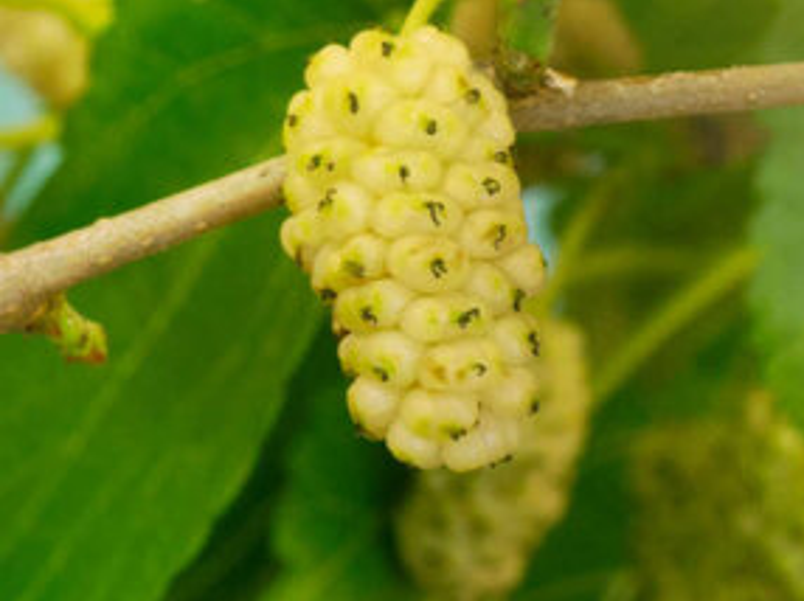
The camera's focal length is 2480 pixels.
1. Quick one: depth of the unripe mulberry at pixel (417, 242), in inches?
about 5.2in
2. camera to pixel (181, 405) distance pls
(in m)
about 0.178m
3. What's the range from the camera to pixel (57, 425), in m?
about 0.171m
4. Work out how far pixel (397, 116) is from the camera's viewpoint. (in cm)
about 13.3cm
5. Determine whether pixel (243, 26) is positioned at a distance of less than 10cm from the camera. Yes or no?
no
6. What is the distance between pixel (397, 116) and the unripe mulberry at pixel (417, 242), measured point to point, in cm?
about 0.7cm
